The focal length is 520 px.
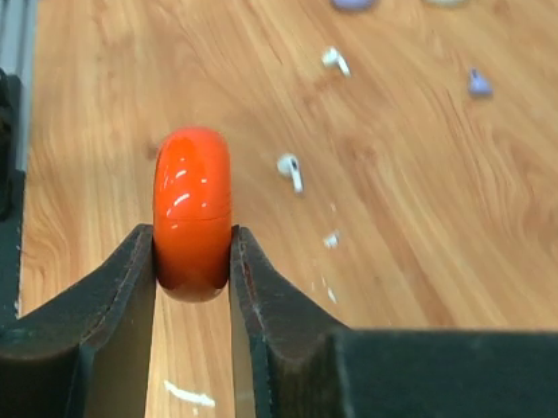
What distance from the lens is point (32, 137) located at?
1.536 ft

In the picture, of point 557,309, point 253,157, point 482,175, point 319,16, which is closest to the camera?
point 557,309

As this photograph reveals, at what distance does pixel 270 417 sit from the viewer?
66 millimetres

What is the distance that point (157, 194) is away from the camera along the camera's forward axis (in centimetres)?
13.0

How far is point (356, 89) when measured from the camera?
0.46 metres

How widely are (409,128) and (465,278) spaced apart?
0.14 m

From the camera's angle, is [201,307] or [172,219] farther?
[201,307]

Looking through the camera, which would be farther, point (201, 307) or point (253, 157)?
point (253, 157)

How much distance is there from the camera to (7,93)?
0.49 m

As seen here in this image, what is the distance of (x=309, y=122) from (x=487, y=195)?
14.5 cm

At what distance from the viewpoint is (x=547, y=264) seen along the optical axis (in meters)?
0.34

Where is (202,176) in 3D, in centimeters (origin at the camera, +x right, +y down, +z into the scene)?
(-1.9, -0.8, 12.7)

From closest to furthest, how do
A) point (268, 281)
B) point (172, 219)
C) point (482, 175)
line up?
point (268, 281)
point (172, 219)
point (482, 175)

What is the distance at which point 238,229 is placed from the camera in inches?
5.74

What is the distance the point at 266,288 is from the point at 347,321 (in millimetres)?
240

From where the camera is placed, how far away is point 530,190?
375 mm

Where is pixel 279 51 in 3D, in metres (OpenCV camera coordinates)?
(0.000, -0.153, 0.502)

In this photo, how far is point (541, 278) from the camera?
33.6 cm

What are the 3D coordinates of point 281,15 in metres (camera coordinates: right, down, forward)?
(0.003, -0.203, 0.539)

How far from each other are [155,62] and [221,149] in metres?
0.42

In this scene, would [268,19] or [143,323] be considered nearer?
[143,323]

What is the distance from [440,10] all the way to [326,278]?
1.026 ft

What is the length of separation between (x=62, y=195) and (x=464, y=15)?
402 mm
